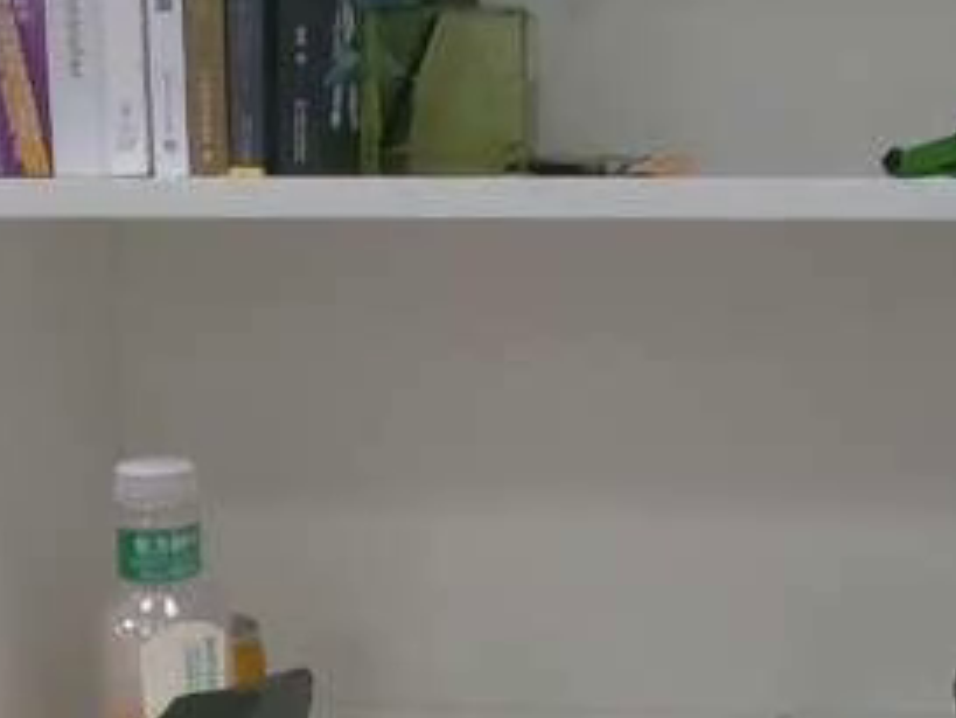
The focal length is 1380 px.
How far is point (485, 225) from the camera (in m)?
0.854
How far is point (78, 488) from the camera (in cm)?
84.0
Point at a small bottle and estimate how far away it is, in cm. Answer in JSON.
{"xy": [166, 614], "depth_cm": 68.8}
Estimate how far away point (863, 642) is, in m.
0.895
